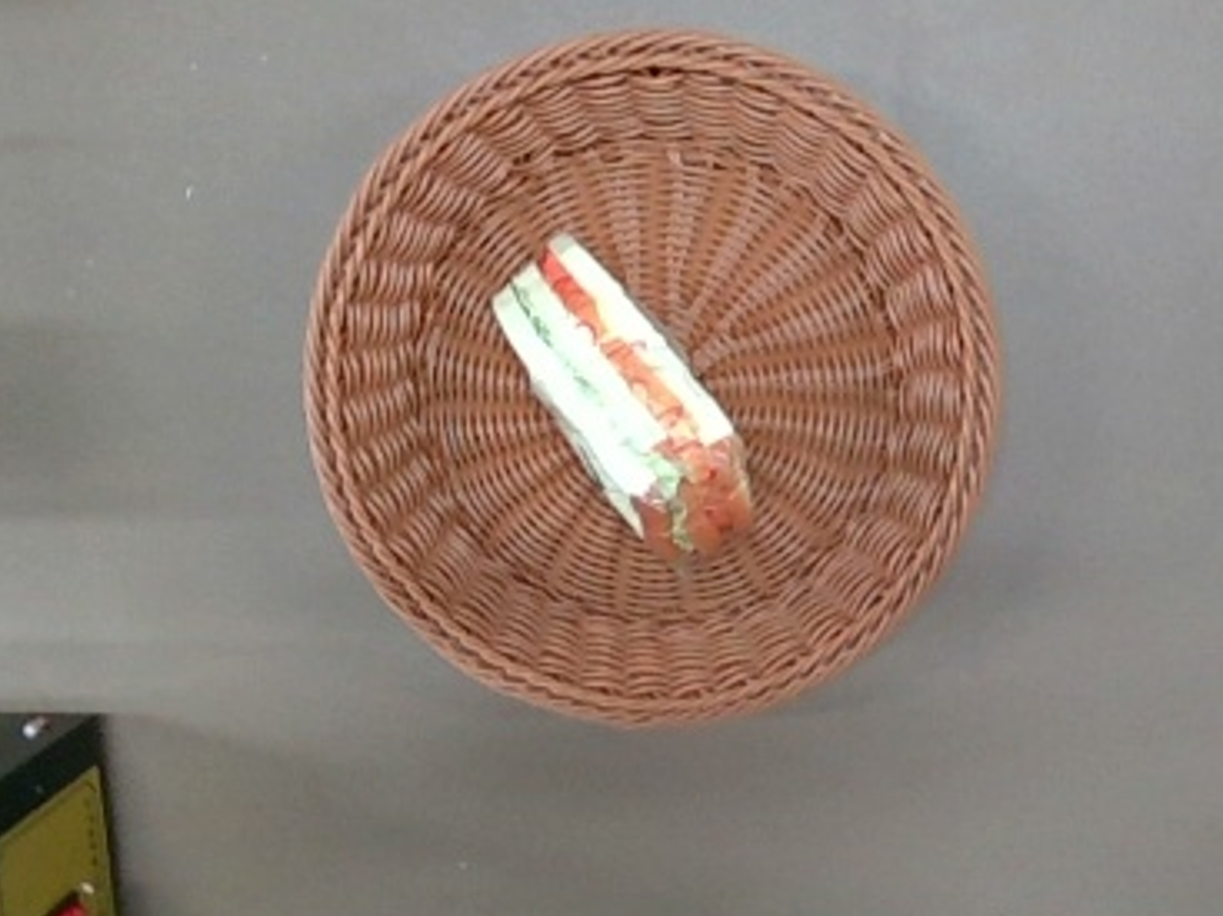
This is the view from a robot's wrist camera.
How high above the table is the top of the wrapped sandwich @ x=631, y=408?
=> 13.3cm
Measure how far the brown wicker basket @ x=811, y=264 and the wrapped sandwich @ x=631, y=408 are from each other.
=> 13.2cm
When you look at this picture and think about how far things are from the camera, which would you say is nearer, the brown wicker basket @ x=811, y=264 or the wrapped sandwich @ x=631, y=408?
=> the wrapped sandwich
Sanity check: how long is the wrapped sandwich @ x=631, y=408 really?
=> 14.9cm
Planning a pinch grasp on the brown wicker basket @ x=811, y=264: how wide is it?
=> 29.0cm
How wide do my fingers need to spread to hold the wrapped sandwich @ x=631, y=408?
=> 5.3cm
